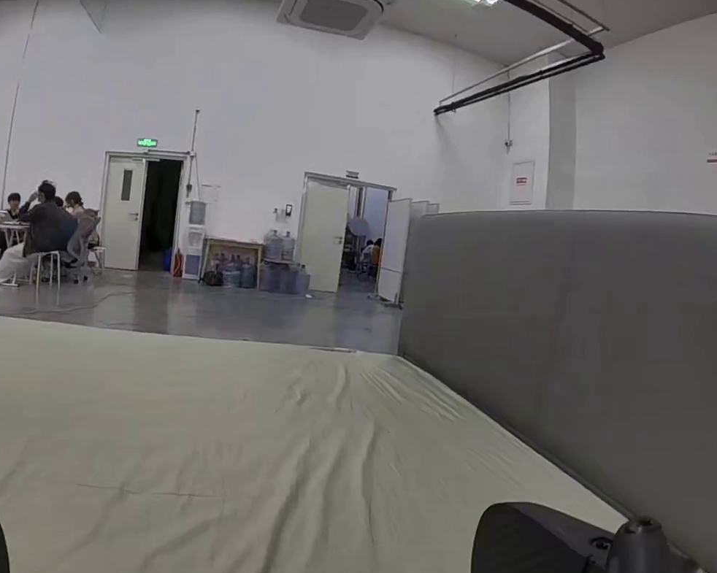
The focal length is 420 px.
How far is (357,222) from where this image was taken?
26.891 feet

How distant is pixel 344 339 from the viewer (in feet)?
13.694

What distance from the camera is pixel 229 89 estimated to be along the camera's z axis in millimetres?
6698

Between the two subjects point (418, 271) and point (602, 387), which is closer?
point (602, 387)

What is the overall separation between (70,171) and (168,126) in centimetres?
194.0

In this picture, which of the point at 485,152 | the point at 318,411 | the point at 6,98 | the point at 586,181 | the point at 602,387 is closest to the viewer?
the point at 602,387

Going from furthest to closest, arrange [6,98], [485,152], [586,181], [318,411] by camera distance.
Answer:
[485,152] > [586,181] > [6,98] > [318,411]

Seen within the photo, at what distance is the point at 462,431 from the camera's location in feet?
2.914

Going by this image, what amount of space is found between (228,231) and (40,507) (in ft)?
23.093

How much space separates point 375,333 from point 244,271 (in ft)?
9.146

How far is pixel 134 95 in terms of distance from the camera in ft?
20.057

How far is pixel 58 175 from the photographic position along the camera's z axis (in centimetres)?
579.0

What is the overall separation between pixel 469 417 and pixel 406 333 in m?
0.516

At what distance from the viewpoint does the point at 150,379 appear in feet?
2.742

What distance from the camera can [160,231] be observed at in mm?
6946

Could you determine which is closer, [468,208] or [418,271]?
[418,271]

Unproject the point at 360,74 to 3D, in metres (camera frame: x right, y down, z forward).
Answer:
(0.234, -4.049, 7.475)

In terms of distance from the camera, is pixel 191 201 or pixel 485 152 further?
pixel 485 152

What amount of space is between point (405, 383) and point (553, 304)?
0.485m

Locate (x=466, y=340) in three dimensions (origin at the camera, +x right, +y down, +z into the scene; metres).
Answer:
(0.303, 0.143, 1.144)

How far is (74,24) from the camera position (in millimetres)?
5448

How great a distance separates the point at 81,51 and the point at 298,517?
8.377 metres

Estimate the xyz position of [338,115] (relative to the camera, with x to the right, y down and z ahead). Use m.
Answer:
(-0.245, -3.180, 7.441)
